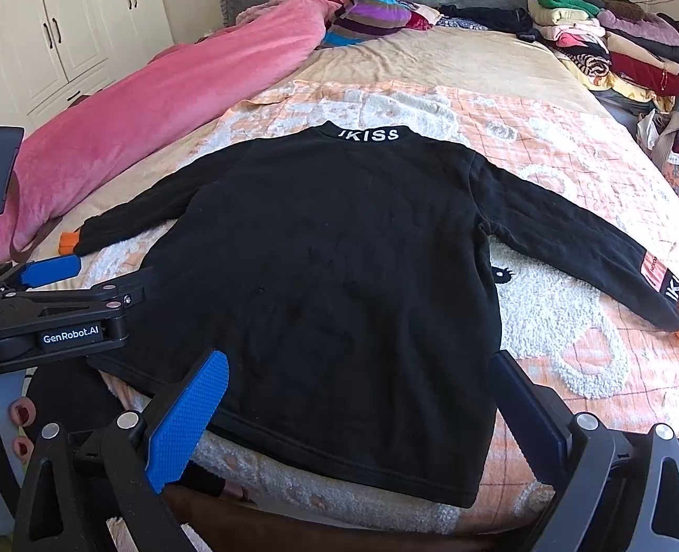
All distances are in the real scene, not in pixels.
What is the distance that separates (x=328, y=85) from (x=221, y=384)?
0.757 metres

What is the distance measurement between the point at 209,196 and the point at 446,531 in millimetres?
478

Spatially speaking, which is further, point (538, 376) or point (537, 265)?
point (537, 265)

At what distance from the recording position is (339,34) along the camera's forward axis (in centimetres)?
99.3

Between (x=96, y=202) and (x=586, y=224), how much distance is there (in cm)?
86.6

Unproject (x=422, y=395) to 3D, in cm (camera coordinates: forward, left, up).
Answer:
(23.8, -6.5, -9.6)

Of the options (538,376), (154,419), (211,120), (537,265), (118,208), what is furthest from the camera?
(211,120)

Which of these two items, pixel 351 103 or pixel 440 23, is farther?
pixel 440 23

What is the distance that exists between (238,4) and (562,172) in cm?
231.8

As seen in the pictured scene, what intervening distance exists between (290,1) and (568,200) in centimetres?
115.5

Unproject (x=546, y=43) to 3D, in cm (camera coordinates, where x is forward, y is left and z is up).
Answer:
(108.4, -107.7, 123.1)

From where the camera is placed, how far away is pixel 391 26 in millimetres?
1046

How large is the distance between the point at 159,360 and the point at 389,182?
34.9cm

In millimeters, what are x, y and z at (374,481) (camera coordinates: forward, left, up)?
(216, -25, -163)

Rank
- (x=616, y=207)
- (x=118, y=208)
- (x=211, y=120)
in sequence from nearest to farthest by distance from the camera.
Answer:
1. (x=616, y=207)
2. (x=118, y=208)
3. (x=211, y=120)

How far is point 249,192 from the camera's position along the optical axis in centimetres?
41.4

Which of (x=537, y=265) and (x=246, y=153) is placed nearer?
(x=537, y=265)

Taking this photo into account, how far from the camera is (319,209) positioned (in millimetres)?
381

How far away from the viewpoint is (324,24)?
3.114 ft

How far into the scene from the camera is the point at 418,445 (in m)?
0.220

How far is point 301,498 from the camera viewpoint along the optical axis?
0.809ft

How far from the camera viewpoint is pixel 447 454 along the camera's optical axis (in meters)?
0.210

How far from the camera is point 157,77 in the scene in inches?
22.21
